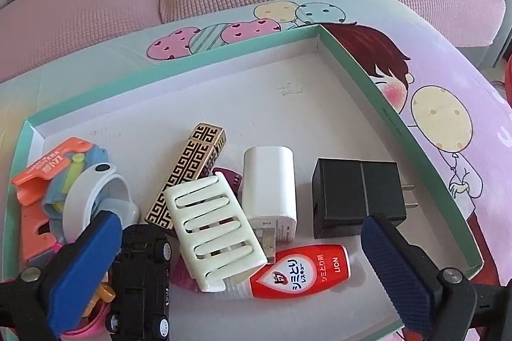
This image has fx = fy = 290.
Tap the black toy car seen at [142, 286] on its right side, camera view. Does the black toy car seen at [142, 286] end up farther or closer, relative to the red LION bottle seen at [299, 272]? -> farther
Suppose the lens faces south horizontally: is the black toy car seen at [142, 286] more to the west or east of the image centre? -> east
